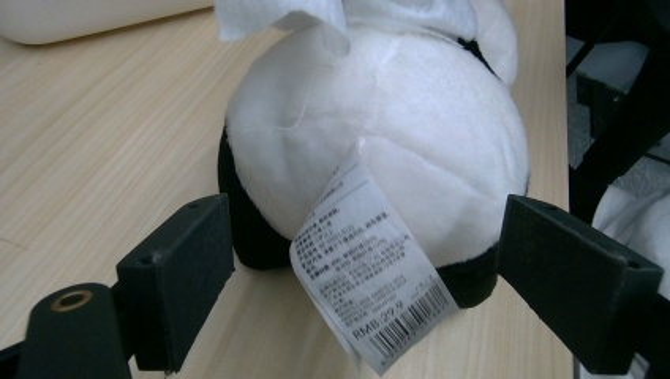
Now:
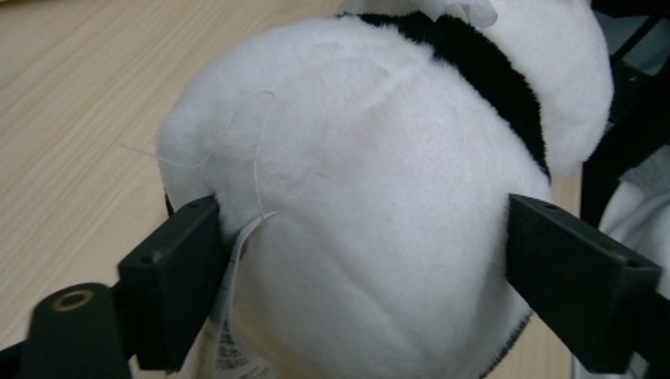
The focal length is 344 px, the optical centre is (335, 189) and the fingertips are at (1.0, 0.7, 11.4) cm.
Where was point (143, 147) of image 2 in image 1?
[186, 157]
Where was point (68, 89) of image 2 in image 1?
[120, 110]
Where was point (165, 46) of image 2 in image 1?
[199, 74]
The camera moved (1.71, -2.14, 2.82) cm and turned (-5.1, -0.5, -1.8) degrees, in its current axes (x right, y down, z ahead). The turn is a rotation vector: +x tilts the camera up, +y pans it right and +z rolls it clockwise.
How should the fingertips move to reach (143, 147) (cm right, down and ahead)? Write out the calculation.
Same point in image 1: (186, 157)
Lens distortion: small
With the camera's turn undone = (186, 157) rotated by (5.1, 0.5, 1.8) degrees = (189, 121)
Shift in x = 189 - 143 = 46 px
Pixels from centre = 189 - 335 = -146 px
Depth = (focal length * move right - pixels from centre * move ahead) / shift = (344 * 1.71 - (-146) * 2.82) / 46 = (588.24 - (-411.72)) / 46 = 999.96 / 46 = 21.7 cm
Right of the camera = (x - centre x) * depth / focal length = (143 - 335) * 21.7 / 344 = -12.1 cm
Down from the camera = (y - centre y) * depth / focal length = (147 - 189) * 21.7 / 344 = -2.6 cm
Offset = (right, down, depth) - fingertips = (-12.1, -2.6, 21.7) - (1.0, 0.7, 11.4) = (-13.1, -3.3, 10.3) cm
Between the fingers? no
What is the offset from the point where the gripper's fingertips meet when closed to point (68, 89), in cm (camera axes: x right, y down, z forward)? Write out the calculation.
Same point in image 1: (120, 110)
Lens distortion: small
With the camera's turn undone = (120, 110) rotated by (5.1, 0.5, 1.8) degrees = (122, 71)
Shift in x = 122 - 68 = 54 px
Pixels from centre = 122 - 335 = -213 px
Depth = (focal length * move right - pixels from centre * move ahead) / shift = (344 * 1.71 - (-213) * 2.82) / 54 = (588.24 - (-600.66)) / 54 = 1188.9 / 54 = 22.0 cm
Right of the camera ≈ -17.2 cm
Down from the camera ≈ -6.5 cm
Offset = (right, down, depth) - fingertips = (-17.2, -6.5, 22.0) - (1.0, 0.7, 11.4) = (-18.2, -7.2, 10.6) cm
Between the fingers? no
